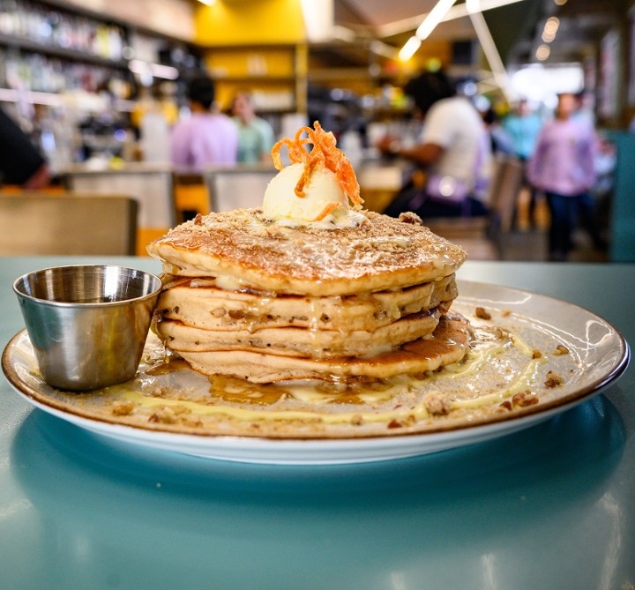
- the scoop of whipped cream/the stainless steel sauce cup farther from lens: the scoop of whipped cream
- depth reading for the spot at column 189, row 309: 44.5 cm
- measured depth of the stack of pancakes: 42.4 cm
